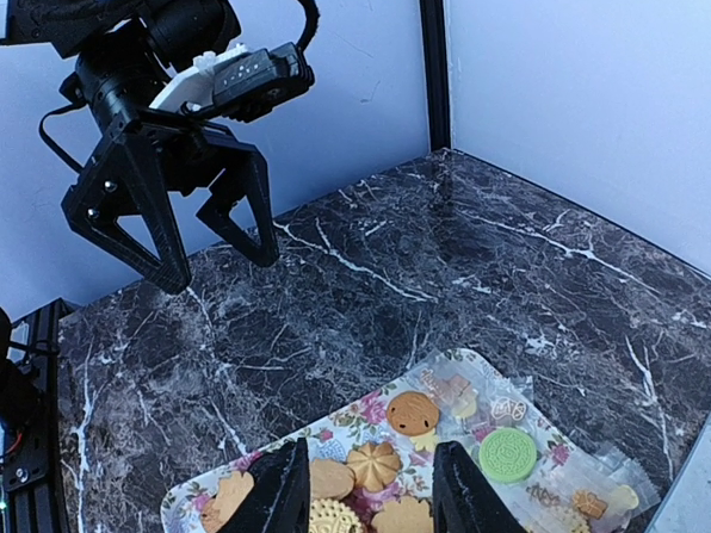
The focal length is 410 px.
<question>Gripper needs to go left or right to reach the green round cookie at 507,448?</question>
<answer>Right</answer>
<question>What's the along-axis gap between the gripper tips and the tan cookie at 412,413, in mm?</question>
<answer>160 millimeters</answer>
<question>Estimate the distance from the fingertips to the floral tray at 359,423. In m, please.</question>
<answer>0.237 meters</answer>
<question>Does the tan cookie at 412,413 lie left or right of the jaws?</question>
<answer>Right</answer>
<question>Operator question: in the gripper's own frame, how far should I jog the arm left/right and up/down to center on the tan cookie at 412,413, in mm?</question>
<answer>Right by 32 millimeters, down by 159 millimeters</answer>
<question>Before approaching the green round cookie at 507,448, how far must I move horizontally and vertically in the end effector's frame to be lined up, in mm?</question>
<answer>Right by 101 millimeters, down by 160 millimeters</answer>
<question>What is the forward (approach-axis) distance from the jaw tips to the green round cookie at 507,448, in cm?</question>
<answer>11.8 centimeters</answer>
